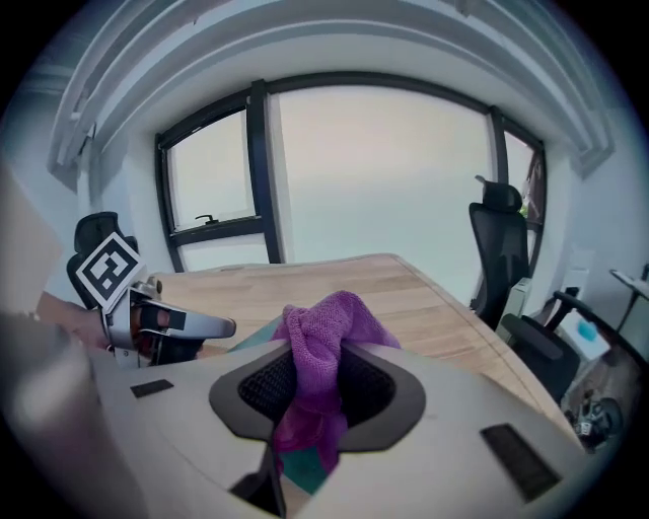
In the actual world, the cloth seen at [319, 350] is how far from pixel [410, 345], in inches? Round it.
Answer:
Around 7 inches.
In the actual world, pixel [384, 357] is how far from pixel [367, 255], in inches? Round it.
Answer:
Around 22 inches.
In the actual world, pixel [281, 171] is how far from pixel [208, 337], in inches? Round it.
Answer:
Around 37 inches.
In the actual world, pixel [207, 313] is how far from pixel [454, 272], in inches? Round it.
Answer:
Around 57 inches.
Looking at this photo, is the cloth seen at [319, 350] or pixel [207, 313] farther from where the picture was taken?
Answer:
It would be pixel [207, 313].
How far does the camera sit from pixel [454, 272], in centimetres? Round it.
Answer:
Roughly 96 centimetres from the viewpoint.
